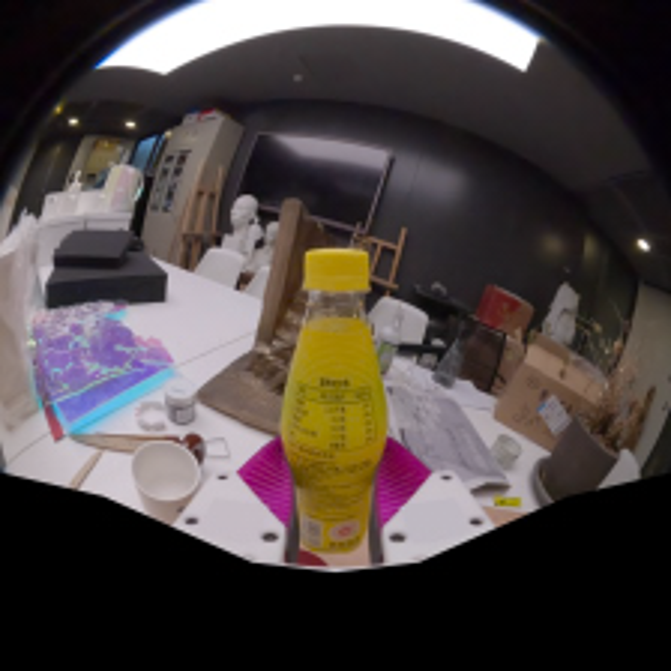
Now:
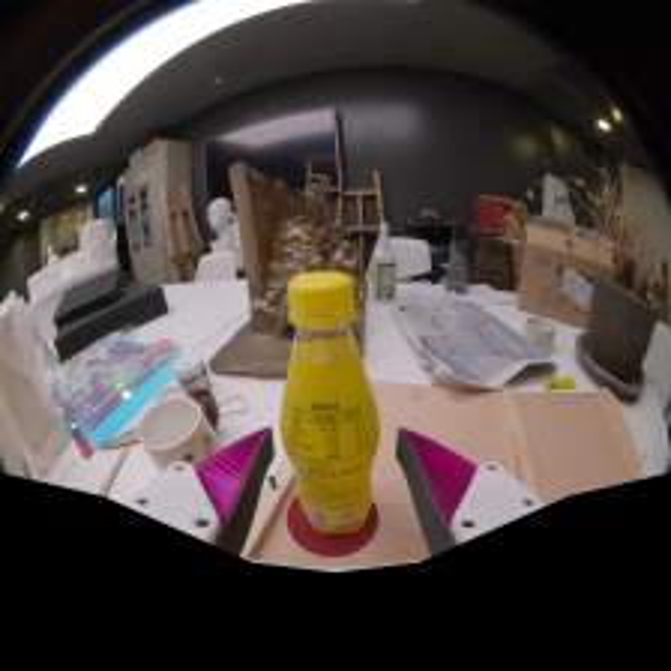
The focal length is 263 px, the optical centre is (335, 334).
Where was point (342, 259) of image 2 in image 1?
hidden
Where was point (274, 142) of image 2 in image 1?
[321, 161]
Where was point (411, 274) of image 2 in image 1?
[404, 341]
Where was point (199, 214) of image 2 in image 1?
[224, 202]
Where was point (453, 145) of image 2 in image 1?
[487, 227]
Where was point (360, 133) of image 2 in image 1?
[406, 184]
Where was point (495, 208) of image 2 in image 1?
[503, 302]
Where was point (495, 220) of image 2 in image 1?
[499, 314]
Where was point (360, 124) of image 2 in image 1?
[409, 175]
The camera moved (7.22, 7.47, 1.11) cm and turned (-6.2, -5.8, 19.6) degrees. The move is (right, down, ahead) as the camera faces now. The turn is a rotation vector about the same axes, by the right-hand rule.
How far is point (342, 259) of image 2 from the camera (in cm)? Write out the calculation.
Match in image 1: hidden, so can't triangulate
Depth by eye ≈ 54.6 cm
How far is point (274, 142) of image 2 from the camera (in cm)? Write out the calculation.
Match in image 1: (321, 161)
Lens distortion: too large to triangulate
Depth by eye ≈ 195.5 cm
